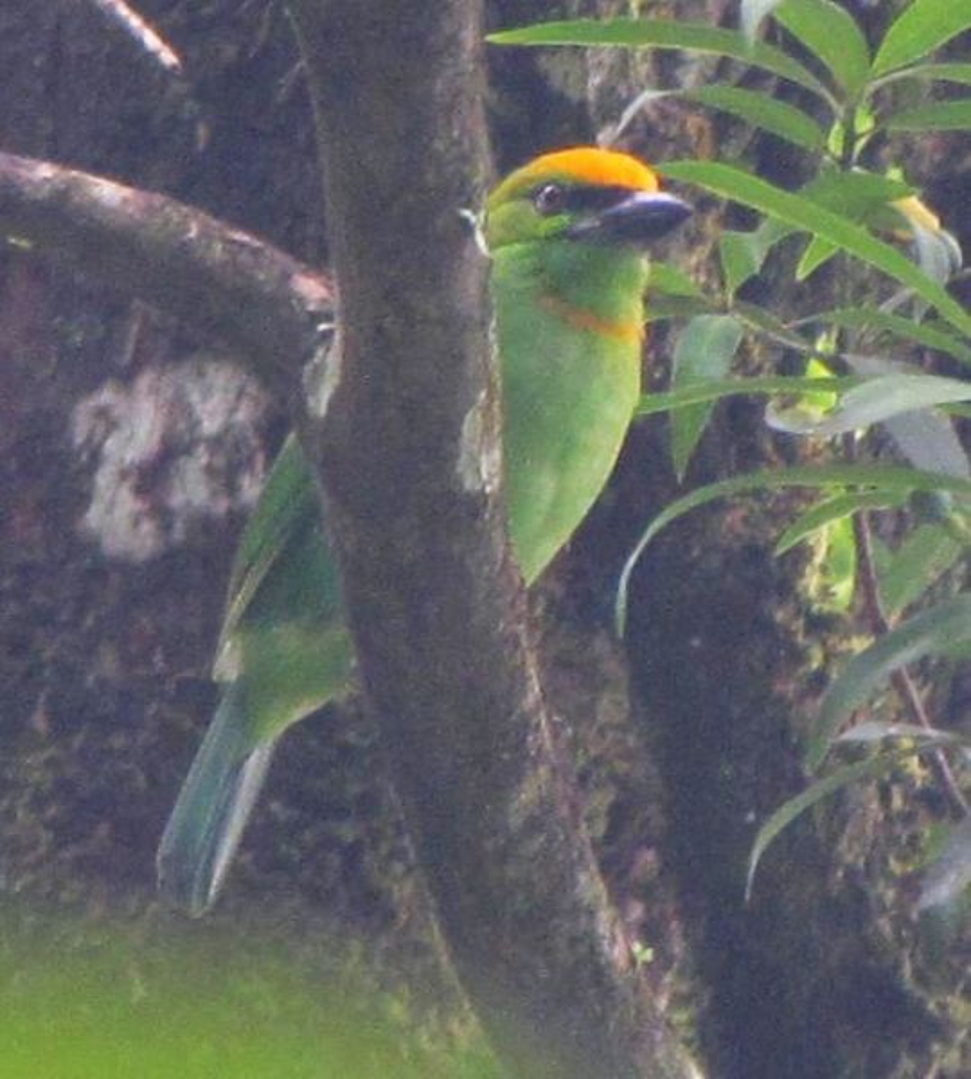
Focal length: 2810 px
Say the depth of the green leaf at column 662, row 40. 61.9 cm
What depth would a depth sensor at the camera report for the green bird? 71.9 cm
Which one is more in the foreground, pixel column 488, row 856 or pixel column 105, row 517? pixel column 488, row 856
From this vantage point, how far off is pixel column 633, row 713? 70.7 cm
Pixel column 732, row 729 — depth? 70.1 cm
